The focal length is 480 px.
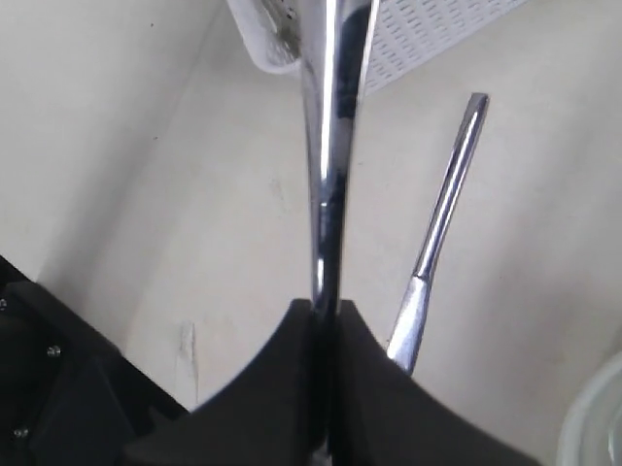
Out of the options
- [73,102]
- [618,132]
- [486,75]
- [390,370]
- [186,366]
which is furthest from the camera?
[73,102]

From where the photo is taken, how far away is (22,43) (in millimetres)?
463

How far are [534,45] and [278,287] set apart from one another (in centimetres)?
21.1

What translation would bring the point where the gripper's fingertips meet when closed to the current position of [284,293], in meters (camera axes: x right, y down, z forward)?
(-0.019, 0.019, 0.198)

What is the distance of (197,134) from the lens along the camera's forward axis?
362 mm

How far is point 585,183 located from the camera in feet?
0.823

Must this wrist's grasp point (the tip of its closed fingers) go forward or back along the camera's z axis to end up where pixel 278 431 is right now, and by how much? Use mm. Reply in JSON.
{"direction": "back", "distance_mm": 59}

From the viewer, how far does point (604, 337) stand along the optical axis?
0.788 ft

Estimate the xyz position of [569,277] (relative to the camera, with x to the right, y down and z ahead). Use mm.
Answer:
(133, 33, 249)

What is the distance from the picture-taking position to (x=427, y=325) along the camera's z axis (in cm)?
27.7

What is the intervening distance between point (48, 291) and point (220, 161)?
0.195m

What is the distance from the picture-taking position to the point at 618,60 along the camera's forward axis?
25.1cm

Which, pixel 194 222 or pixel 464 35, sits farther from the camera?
pixel 194 222

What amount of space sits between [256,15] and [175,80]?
0.141 m

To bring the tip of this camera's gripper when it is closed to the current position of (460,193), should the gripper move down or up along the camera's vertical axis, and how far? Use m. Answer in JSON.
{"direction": "up", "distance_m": 0.045}

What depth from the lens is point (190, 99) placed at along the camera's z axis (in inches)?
14.49

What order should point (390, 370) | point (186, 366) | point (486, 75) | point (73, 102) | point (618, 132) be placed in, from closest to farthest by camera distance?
point (390, 370), point (618, 132), point (486, 75), point (186, 366), point (73, 102)

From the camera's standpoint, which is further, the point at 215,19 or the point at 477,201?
the point at 215,19

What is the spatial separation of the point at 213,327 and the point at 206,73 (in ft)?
0.621

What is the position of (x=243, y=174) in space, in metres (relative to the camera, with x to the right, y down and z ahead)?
(-0.048, -0.028, 0.341)

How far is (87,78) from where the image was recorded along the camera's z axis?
419 millimetres

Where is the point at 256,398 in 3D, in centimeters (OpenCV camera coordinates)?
(-0.8, 2.8, 7.2)

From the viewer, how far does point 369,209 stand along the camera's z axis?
0.298m

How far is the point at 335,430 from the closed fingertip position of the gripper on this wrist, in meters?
0.029

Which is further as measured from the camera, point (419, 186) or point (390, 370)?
point (419, 186)

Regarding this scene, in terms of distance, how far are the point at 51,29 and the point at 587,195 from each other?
1.505ft

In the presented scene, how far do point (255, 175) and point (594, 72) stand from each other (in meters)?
0.211
